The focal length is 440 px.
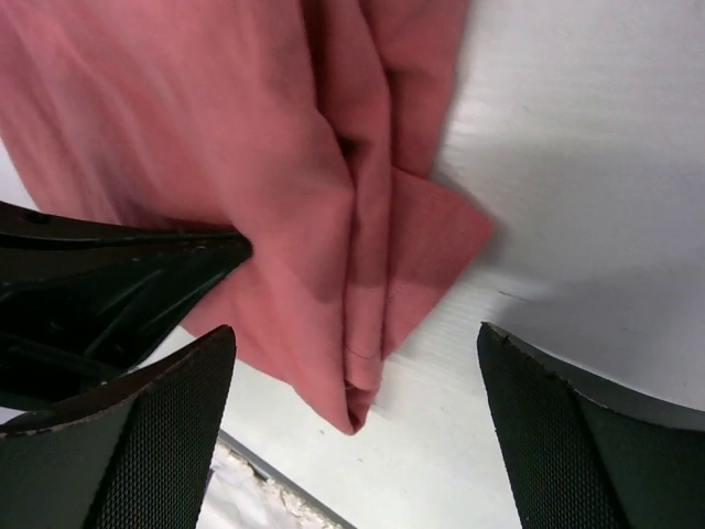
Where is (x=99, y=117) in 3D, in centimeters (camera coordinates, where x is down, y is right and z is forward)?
(-7.1, -12.1, 19.8)

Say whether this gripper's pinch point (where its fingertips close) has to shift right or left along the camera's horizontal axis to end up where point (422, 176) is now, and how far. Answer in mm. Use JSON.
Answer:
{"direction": "right", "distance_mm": 20}

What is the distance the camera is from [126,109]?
0.603ft

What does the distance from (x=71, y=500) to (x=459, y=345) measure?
133 mm

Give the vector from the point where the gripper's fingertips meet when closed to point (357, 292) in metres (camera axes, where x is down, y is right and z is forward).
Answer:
(-0.010, 0.000, 0.011)

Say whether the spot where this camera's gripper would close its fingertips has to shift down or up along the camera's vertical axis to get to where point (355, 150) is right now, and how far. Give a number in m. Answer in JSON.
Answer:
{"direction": "up", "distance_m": 0.055}

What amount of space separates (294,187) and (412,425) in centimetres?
13.8

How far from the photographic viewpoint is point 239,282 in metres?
0.210

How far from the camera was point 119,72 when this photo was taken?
6.81 inches

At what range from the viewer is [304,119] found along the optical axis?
0.126 m

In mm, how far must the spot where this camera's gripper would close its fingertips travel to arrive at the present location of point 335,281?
19

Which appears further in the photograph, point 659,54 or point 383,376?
point 383,376

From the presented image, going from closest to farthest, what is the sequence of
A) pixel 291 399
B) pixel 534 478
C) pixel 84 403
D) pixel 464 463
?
pixel 84 403 → pixel 534 478 → pixel 464 463 → pixel 291 399

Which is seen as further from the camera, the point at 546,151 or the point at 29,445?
the point at 546,151

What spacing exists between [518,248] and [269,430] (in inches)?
11.32

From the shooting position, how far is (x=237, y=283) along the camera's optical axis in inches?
8.32

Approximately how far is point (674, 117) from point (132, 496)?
13.5 centimetres

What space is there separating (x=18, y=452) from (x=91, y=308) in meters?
0.137

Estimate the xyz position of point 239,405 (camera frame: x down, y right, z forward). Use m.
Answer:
(0.113, -0.103, 0.364)

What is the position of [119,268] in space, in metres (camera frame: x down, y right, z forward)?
(-0.001, -0.095, 0.169)

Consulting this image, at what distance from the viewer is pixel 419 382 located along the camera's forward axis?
0.197m

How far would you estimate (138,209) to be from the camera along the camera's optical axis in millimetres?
218

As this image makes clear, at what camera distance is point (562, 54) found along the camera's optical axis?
9.9cm

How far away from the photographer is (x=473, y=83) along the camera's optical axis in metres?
0.114

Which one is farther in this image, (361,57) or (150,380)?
(361,57)

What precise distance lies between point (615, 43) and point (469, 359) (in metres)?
0.114

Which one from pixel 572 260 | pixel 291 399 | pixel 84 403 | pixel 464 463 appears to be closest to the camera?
pixel 84 403
